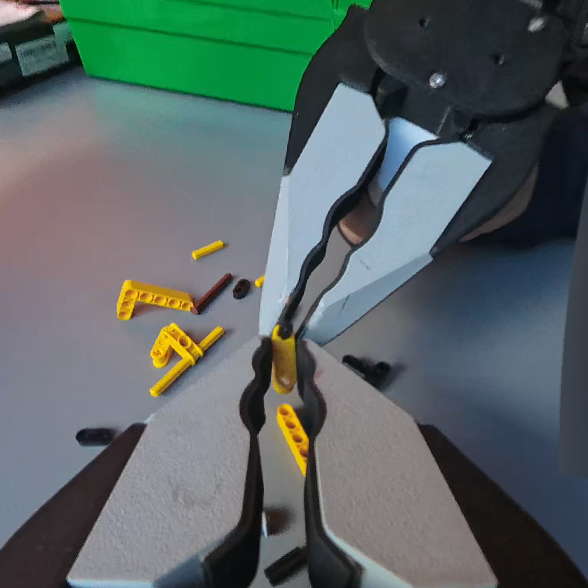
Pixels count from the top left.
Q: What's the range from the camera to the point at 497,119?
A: About 17.4 cm
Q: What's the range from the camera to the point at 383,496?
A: About 7.2 cm
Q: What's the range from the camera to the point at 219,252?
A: About 30.7 cm
